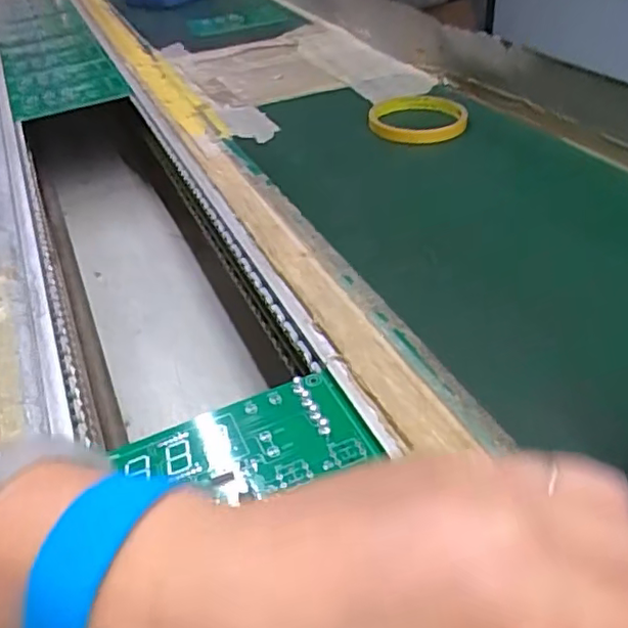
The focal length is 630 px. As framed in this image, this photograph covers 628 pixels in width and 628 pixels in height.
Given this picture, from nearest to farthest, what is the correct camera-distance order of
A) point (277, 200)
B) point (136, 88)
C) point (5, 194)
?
point (277, 200) → point (5, 194) → point (136, 88)

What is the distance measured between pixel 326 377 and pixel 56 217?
449mm

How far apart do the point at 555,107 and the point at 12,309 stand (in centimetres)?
43.0

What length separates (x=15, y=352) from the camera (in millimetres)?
342

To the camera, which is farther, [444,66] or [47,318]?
[444,66]

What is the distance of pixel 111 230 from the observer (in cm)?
67.6

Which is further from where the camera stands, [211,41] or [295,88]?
[211,41]

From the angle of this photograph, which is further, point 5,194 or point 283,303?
point 5,194

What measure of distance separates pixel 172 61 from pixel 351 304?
53.8cm

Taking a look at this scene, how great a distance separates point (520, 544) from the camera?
122 millimetres

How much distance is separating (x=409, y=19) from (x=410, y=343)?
0.721 metres

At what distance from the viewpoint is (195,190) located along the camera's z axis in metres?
0.502

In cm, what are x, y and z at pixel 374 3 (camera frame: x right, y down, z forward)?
(8.1, -41.2, 83.2)

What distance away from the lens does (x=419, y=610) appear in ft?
0.384

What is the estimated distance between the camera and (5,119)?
0.675 m

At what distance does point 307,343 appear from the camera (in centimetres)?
34.1

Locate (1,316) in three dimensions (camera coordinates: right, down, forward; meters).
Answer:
(-0.184, 0.002, 0.368)

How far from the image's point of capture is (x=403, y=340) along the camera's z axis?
316mm

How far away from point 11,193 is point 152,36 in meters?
0.666

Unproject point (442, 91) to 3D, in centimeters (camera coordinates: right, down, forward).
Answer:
(12.4, -21.5, 60.6)

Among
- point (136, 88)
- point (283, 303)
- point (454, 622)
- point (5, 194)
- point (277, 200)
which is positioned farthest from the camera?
point (136, 88)

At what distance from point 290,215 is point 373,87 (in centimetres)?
29.9

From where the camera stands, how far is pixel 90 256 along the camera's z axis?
2.092 ft
